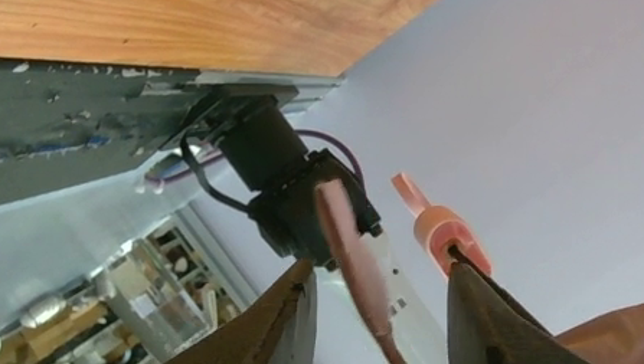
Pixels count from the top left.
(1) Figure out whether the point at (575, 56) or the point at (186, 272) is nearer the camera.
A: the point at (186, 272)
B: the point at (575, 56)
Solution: B
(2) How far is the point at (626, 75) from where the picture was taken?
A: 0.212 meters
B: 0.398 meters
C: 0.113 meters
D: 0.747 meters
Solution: D
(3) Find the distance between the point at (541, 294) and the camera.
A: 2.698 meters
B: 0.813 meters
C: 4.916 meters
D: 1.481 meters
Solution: B
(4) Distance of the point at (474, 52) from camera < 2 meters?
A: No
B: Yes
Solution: B
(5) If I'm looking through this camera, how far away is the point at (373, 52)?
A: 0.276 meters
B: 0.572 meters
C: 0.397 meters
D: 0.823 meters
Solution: D
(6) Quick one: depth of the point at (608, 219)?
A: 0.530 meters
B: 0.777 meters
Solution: B
